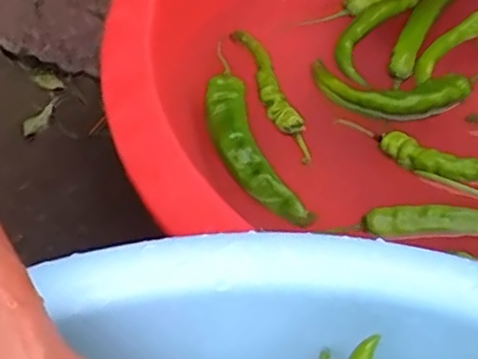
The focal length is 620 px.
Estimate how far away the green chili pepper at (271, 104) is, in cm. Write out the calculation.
Edges: (238, 30), (309, 161)
Physical size ~ 13.0 cm
Size in the image = sqrt((309 - 238)**2 + (161 - 30)**2) = 149 px
Depth = focal length * physical size / size in the image = 620 * 13.0 / 149 = 54.1 cm
